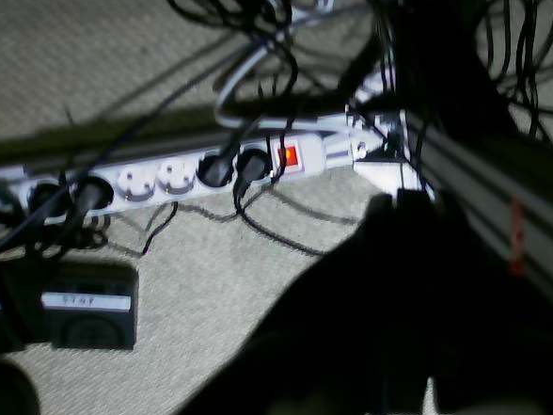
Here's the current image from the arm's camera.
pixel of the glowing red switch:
[288, 156]
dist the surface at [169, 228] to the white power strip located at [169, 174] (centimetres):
14.3
